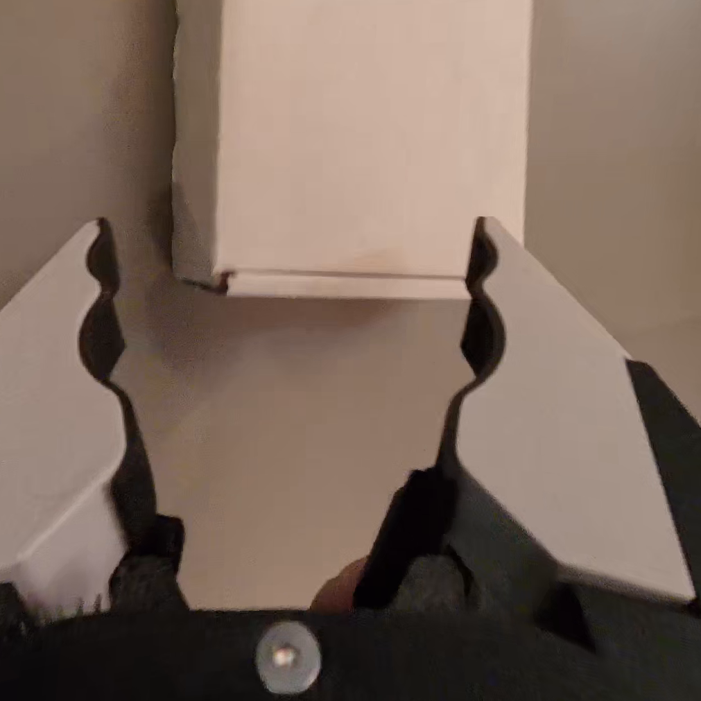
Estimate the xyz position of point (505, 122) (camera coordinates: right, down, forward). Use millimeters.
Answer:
(49, -75, 177)

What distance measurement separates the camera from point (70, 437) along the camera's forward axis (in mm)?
73

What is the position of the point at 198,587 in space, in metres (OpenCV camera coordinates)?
(-0.056, 0.082, 0.210)

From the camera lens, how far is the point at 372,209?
0.521ft

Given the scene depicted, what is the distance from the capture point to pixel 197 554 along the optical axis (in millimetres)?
208

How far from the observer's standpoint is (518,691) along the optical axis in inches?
2.13

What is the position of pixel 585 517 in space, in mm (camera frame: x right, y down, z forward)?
(27, 18, 72)

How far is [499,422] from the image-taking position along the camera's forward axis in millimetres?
82

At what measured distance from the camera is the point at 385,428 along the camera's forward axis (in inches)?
9.46

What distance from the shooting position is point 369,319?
228 mm

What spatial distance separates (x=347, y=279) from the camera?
0.159 m

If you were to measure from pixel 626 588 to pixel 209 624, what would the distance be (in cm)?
4.4

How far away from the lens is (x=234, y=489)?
0.211 m
